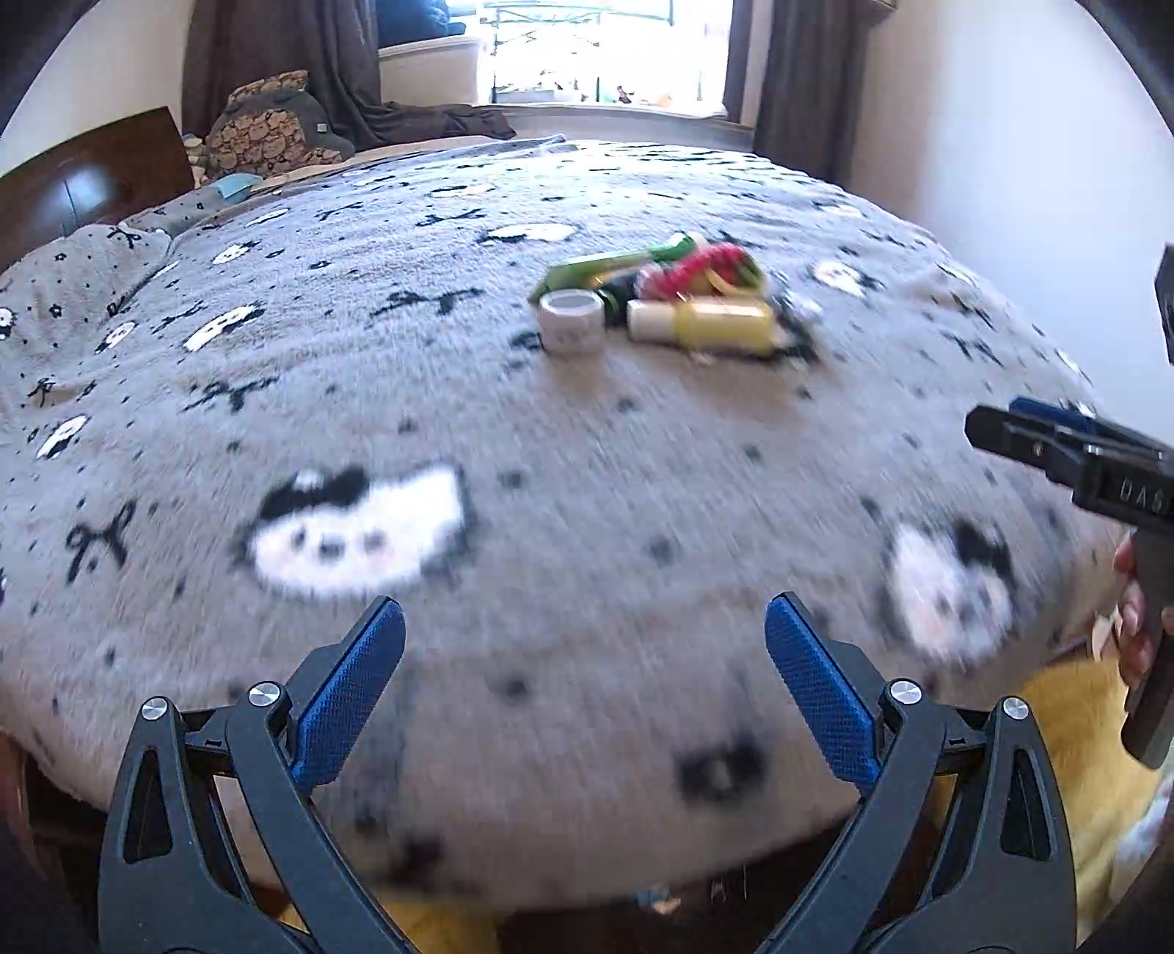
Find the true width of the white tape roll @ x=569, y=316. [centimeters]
3.4 centimeters
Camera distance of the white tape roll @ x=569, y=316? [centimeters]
21.7 centimeters
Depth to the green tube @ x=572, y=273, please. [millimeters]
269 millimeters
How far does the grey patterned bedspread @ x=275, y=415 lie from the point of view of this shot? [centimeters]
19.9 centimeters
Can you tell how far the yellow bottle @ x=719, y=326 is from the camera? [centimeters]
22.8 centimeters
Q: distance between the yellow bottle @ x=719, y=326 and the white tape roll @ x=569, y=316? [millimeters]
81 millimeters
